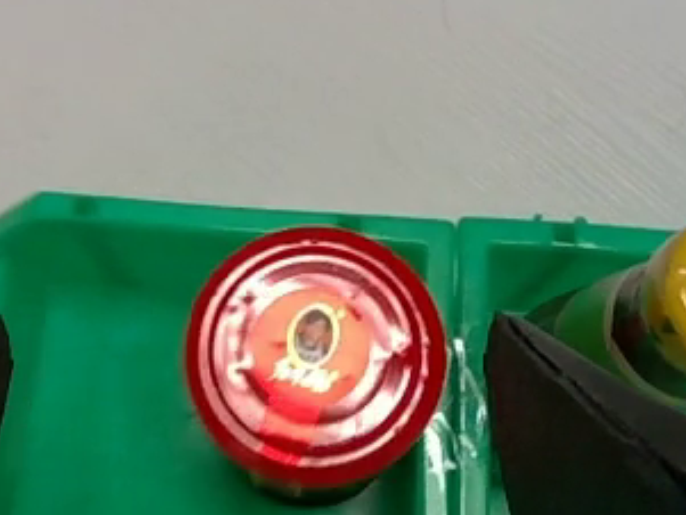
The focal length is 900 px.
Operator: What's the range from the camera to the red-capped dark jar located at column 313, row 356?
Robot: 0.222 m
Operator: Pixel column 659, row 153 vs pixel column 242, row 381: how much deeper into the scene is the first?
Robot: 0.176 m
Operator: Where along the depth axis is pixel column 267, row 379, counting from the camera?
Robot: 0.219 m
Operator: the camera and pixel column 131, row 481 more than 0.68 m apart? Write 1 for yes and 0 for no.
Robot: 0
